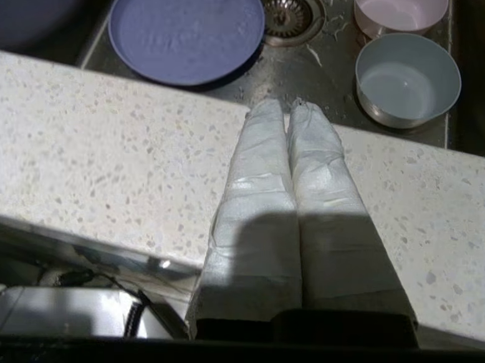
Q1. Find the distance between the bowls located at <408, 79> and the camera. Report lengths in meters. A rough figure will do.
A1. 0.52 meters

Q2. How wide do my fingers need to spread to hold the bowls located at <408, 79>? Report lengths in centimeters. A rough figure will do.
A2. 12 centimeters

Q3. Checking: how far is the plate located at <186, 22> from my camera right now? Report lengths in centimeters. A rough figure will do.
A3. 54 centimeters

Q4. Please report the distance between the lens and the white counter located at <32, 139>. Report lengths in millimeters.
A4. 241 millimeters

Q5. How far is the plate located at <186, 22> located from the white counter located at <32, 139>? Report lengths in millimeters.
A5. 345 millimeters

